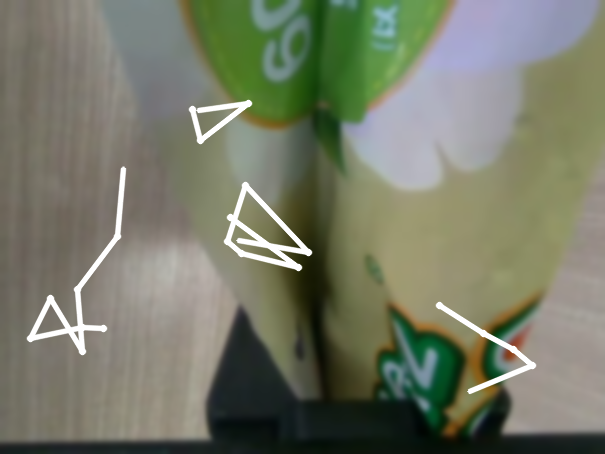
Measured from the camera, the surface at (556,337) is 37 cm away.
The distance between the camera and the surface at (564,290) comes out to 37 cm.
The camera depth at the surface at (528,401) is 39 cm.
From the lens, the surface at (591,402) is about 35 cm away.
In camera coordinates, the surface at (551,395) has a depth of 37 cm.
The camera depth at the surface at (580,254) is 36 cm.
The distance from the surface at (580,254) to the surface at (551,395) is 13 cm.
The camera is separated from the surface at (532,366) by 39 cm.
